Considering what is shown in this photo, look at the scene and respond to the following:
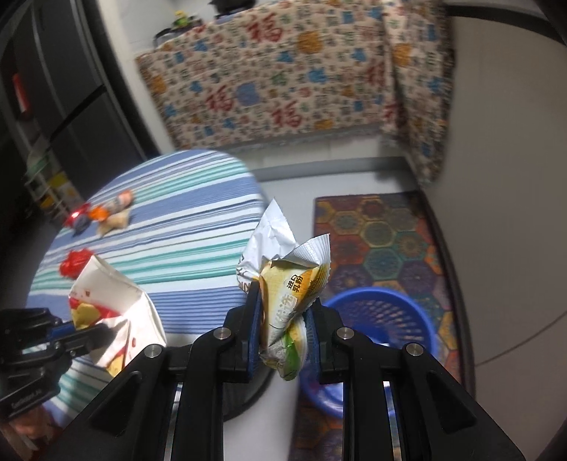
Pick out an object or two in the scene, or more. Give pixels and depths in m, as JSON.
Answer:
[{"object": "blue basket", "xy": [387, 312], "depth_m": 0.446}, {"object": "yellow snack bag", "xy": [289, 301], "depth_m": 0.095}]

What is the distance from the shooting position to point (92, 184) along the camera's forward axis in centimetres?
116.9

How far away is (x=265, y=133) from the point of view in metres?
0.910

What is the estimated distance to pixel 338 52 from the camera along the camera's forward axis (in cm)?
61.8

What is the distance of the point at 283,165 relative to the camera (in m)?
1.070

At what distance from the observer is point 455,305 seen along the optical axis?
1.803 ft

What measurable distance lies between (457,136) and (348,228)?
0.531 m

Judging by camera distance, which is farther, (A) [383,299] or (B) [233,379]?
(A) [383,299]

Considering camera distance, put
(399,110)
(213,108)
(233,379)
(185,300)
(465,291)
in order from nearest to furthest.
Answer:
(233,379) → (185,300) → (465,291) → (399,110) → (213,108)

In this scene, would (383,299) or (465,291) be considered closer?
(383,299)

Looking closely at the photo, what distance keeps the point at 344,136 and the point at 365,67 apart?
1.073ft

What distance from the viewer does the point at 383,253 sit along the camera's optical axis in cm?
75.6

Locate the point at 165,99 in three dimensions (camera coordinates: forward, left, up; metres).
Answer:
(0.794, 0.515, 0.576)

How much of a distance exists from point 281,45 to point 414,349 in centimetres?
89.0

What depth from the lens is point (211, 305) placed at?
23.5 cm

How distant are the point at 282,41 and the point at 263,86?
0.198 metres

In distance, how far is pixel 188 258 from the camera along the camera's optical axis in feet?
0.938

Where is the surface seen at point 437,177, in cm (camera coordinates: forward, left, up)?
(61.9, -50.5, 17.4)
